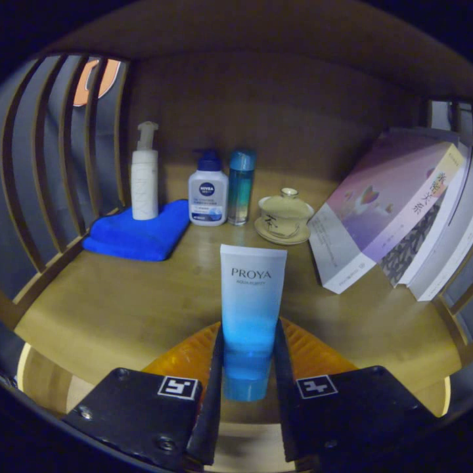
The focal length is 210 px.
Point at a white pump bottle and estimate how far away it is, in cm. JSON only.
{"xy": [144, 172], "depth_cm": 27.9}
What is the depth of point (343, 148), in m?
0.291
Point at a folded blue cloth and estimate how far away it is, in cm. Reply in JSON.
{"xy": [138, 235], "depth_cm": 25.0}
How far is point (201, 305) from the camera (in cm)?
19.7
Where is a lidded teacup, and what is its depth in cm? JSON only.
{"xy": [284, 214], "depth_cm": 27.8}
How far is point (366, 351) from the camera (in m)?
0.153
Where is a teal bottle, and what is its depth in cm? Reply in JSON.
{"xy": [240, 186], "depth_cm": 31.6}
